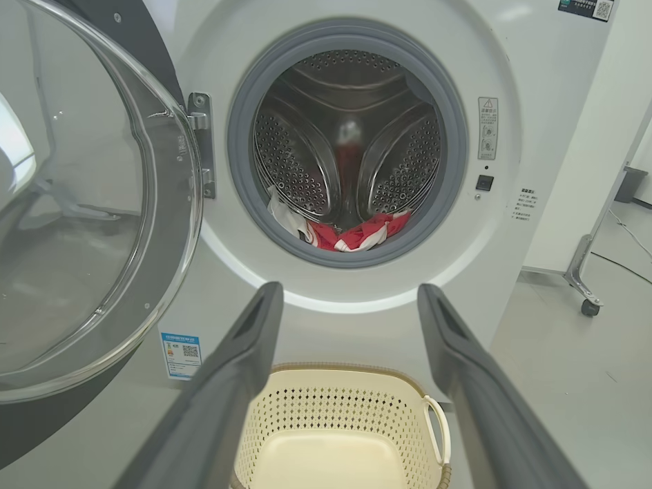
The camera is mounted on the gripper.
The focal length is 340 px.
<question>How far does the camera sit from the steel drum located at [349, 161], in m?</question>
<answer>Approx. 0.749m.</answer>
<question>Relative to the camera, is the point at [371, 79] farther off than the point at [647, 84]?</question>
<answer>No.</answer>
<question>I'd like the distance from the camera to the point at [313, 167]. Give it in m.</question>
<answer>Approx. 0.768m.</answer>
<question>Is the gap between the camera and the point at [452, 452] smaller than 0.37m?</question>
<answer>No.</answer>
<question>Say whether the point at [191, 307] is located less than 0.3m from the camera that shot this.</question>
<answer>No.</answer>
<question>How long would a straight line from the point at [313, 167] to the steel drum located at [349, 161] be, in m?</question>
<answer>Approx. 0.083m.</answer>
